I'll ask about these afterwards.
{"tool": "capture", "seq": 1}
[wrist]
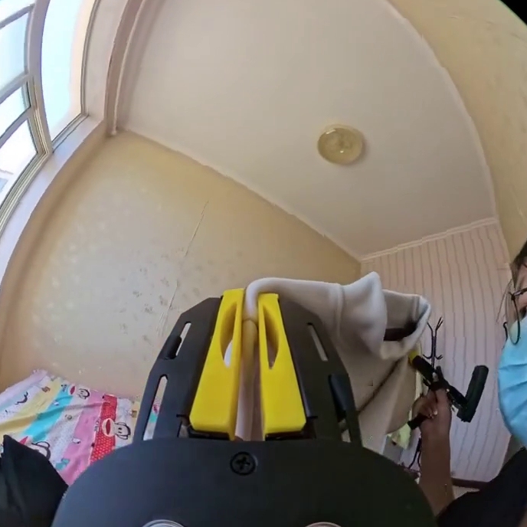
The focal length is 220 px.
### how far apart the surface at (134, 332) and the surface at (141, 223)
0.97 m

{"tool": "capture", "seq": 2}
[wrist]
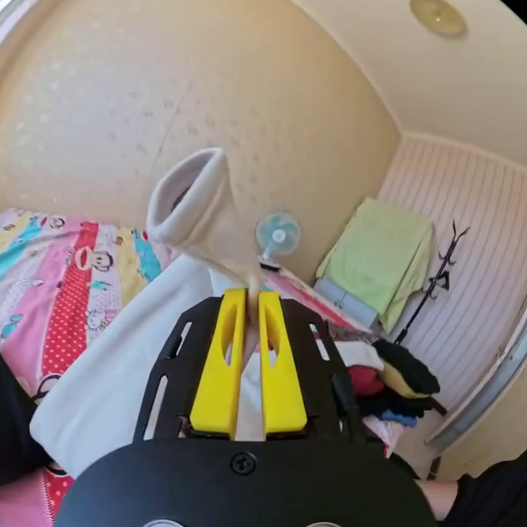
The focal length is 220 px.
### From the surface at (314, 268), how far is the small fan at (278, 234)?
0.97 m

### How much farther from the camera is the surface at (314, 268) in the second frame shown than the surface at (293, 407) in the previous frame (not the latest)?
2.34 m

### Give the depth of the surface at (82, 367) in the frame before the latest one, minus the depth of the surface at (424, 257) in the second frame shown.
-0.70 m

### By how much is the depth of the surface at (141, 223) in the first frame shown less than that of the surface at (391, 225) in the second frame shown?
0.27 m

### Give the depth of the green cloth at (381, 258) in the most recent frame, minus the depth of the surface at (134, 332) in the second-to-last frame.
0.53 m

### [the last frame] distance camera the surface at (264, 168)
1.60 m

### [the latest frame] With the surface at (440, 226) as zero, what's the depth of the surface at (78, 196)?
-0.95 m

